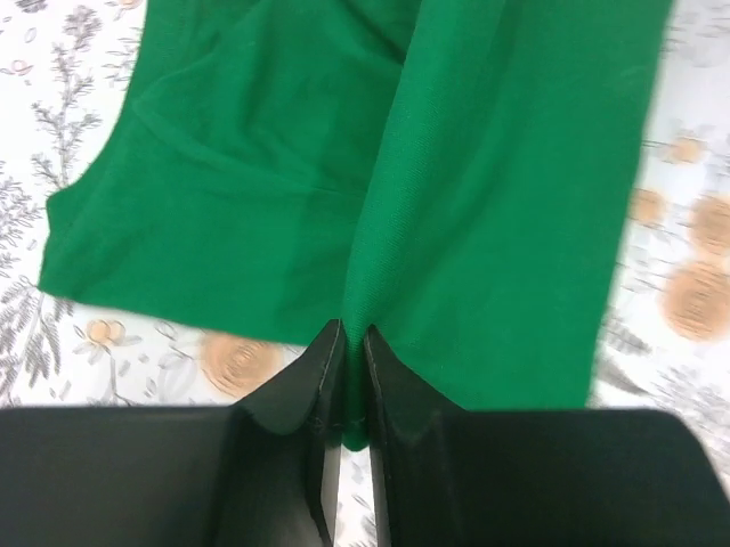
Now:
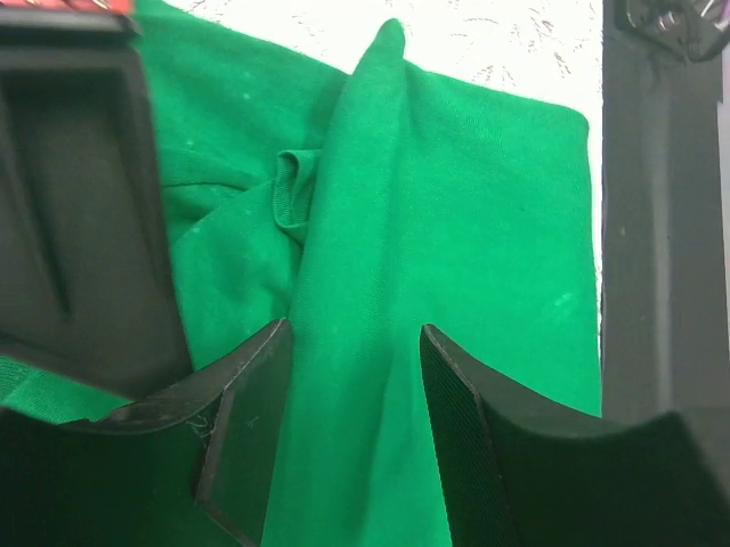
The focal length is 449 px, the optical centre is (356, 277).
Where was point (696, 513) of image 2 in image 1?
on the gripper
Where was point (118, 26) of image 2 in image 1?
moved
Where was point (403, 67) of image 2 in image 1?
out of view
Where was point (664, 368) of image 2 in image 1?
out of view
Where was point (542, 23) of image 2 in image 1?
out of view
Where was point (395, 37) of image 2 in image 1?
out of view
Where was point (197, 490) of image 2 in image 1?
on the gripper
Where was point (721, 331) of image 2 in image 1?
out of view
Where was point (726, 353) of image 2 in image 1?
out of view
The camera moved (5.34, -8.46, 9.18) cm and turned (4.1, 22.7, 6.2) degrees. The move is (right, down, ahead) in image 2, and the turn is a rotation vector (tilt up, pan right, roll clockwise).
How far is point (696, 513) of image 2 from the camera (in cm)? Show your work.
Match in image 1: it moves with the camera, so can't triangulate
Estimated depth ~ 3.3 cm
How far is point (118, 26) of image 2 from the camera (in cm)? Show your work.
Match in image 1: it moved, so can't triangulate
Estimated depth ~ 7.6 cm
